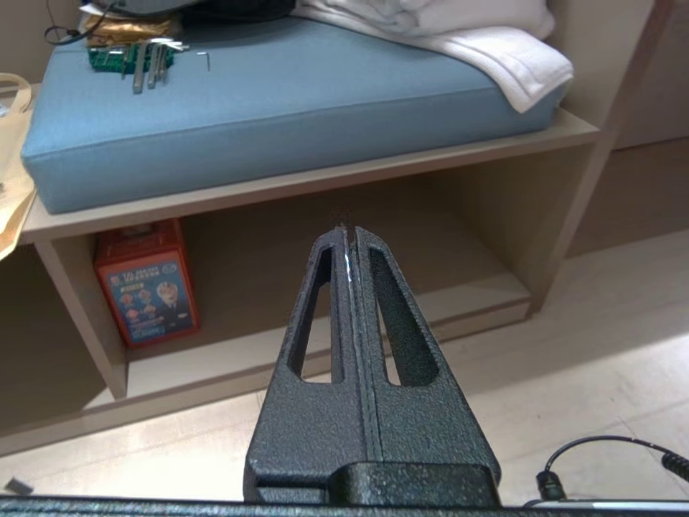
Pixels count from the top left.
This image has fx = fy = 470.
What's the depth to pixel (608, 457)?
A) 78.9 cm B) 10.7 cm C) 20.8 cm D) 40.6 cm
A

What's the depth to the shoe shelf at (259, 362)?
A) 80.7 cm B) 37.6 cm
A

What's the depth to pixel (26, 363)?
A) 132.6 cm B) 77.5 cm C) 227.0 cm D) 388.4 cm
B

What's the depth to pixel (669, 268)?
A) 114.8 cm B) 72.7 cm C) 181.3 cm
A

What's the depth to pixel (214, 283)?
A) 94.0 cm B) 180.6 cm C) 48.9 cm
A

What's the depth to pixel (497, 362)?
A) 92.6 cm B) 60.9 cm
A

